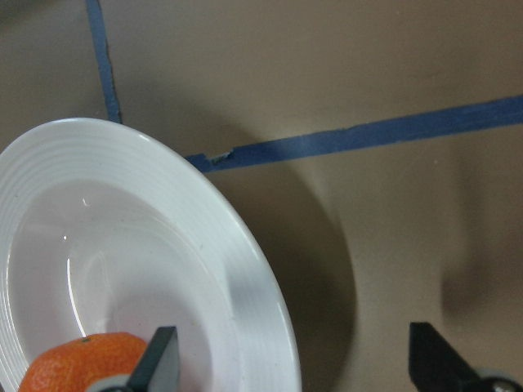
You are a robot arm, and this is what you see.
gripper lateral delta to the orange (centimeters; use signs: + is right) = -10.4
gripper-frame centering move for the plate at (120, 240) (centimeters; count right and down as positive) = [-9.1, -2.7]
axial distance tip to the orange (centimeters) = 2.0
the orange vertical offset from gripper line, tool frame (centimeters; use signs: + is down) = 2.7
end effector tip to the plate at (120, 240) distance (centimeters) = 11.0
